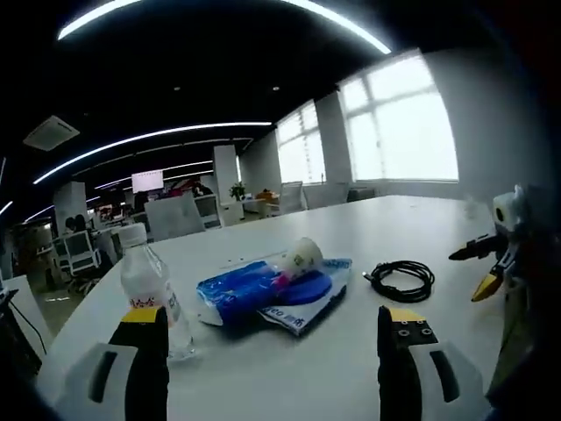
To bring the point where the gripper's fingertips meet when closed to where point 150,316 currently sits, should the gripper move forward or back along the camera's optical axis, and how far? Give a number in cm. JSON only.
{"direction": "back", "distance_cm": 5.1}

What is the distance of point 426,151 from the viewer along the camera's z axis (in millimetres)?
1529

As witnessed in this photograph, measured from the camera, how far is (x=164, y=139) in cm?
412.9

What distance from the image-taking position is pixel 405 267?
30.7cm

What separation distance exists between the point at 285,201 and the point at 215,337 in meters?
2.728

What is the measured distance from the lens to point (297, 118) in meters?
3.846

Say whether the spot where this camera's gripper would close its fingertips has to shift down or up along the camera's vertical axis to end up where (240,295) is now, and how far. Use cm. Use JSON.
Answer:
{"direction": "down", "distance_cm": 4.5}

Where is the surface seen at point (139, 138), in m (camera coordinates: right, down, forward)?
(-3.247, -2.013, 3.164)

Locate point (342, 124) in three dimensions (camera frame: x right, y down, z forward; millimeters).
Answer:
(1102, -1652, 2678)

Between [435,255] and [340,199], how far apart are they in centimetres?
184.3

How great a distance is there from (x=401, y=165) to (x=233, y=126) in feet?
14.364

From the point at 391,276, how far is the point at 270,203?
121.42 inches

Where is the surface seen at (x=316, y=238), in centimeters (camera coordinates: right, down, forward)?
(13.8, 5.2, 63.3)

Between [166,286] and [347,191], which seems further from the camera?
[347,191]

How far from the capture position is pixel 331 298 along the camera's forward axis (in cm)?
25.0

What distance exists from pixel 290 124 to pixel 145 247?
4.728 meters

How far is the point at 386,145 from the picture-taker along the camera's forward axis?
2.066 metres

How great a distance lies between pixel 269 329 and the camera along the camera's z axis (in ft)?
0.772

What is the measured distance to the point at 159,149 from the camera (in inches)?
183.44

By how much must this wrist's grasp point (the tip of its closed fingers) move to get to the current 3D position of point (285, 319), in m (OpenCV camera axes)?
(0.014, 0.077, 0.097)

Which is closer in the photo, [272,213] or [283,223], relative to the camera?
[283,223]

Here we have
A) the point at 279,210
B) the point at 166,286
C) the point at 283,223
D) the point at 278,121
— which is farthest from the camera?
the point at 278,121

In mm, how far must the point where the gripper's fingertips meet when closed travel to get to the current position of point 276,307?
147

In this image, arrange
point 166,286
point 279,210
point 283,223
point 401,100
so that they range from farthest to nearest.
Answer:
point 279,210 > point 401,100 > point 283,223 > point 166,286

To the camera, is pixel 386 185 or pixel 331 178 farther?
pixel 331 178

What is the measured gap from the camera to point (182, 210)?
54.12 inches

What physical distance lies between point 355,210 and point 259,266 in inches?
36.66
